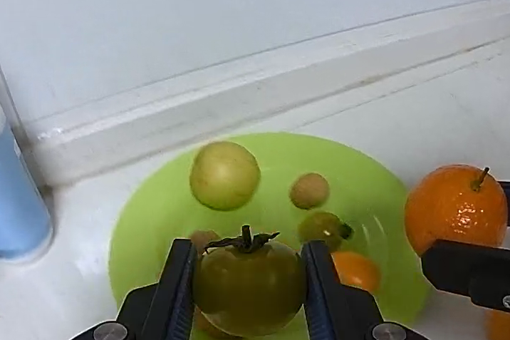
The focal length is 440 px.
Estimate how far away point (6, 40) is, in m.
0.289
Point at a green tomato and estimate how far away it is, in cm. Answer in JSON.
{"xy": [251, 279], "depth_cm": 10.2}
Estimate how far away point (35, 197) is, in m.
0.290
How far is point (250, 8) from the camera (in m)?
0.375
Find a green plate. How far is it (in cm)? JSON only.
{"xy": [366, 195], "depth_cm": 32.3}
